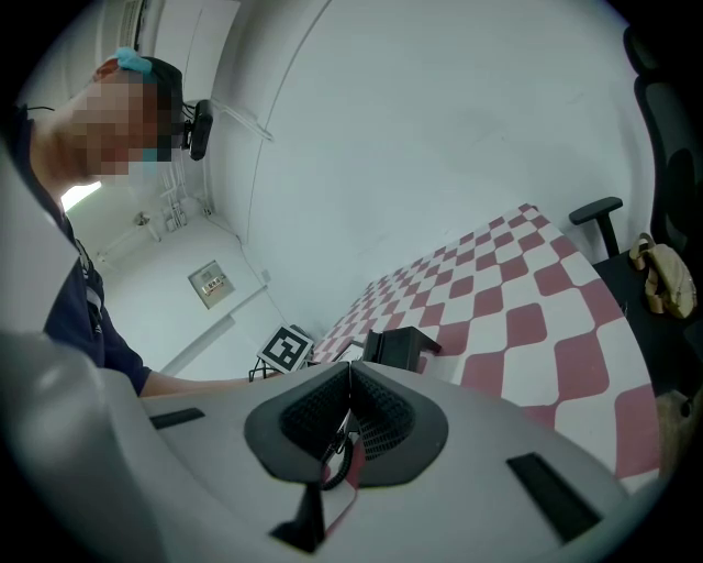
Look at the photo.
Input: Tell me the distance from the viewpoint to the surface at <465, 164>. I need it in metres. Format: JSON
Output: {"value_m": 0.49}
Input: Kindly provide the distance between the surface at <275, 293> and the surface at <255, 286>. I need it in metres. Format: JSON
Output: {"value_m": 0.30}
Input: Please determine how far apart the surface at <215, 232> and the surface at <465, 164> are. I need it in metres. Format: JSON
Output: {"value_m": 2.94}
Input: From this vantage point, how far off is the surface at <319, 255>? I need it in metres. Format: JSON
Output: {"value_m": 1.32}
Input: How far is the surface at <255, 286> from me, looking through this camera? I need it in metres. Format: JSON
Output: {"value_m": 2.21}
Input: I want to know how far the surface at <215, 232> is from the camera. I need it in metres. Format: JSON
Output: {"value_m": 2.04}
Input: For this image, is the camera closer to the surface at <471, 394> or not, when compared with the surface at <244, 352>? Format: JSON
Output: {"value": true}
